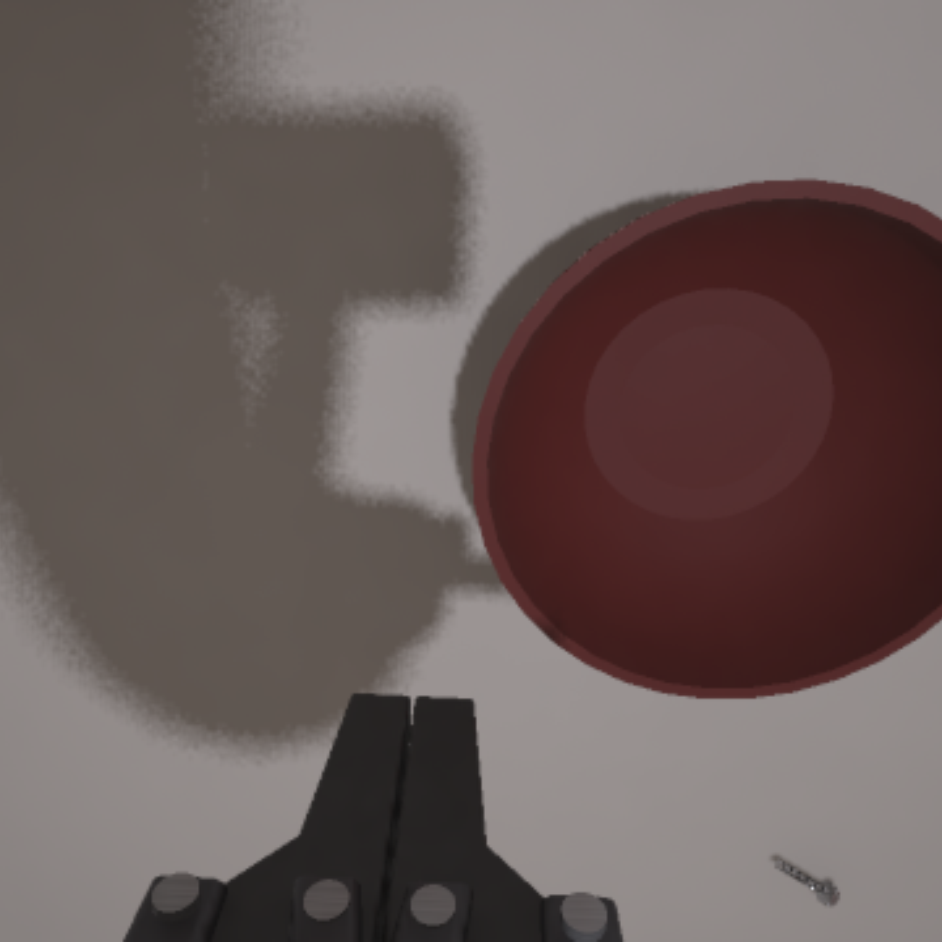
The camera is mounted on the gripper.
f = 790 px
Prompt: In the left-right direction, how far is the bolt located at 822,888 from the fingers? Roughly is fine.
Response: 12 cm to the right

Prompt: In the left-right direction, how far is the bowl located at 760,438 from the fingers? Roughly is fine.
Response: 8 cm to the right

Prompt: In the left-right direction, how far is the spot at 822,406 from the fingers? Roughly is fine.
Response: 9 cm to the right

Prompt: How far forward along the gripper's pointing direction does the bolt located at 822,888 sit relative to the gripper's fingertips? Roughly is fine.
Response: 9 cm

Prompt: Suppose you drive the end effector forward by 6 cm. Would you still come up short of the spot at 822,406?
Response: Yes

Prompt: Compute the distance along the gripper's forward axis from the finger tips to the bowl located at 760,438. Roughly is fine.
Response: 9 cm

